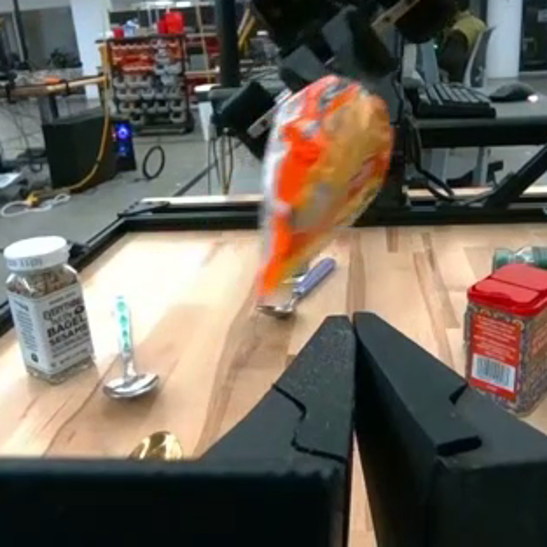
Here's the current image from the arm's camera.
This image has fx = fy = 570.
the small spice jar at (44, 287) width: 5.2 centimetres.
